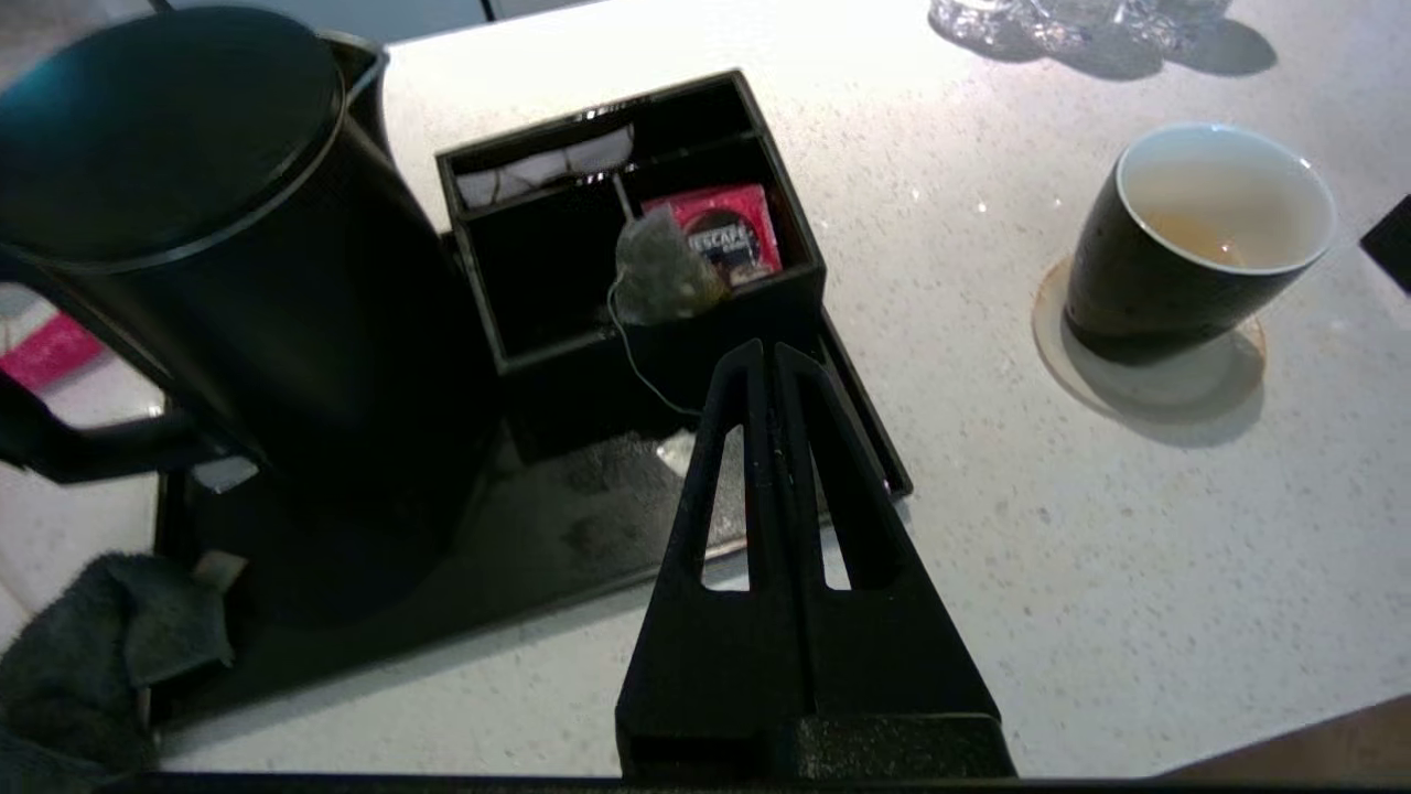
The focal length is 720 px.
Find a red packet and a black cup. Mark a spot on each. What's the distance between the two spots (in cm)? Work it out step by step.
Red packet: pixel (722, 213), depth ~ 37.9 cm
Black cup: pixel (1207, 229), depth ~ 35.6 cm
Offset across the image ~ 24.3 cm
Depth offset = 37.9 - 35.6 = 2.3 cm
Distance = sqrt(offset across the image**2 + depth offset**2) = sqrt(24.3**2 + 2.3**2) = 24.4 cm
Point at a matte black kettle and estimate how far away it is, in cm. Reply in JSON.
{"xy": [217, 229], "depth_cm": 21.4}
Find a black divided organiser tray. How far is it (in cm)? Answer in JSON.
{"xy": [566, 494], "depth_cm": 35.8}
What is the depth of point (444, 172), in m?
0.355
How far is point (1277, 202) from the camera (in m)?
0.330
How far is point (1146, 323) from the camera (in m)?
0.342
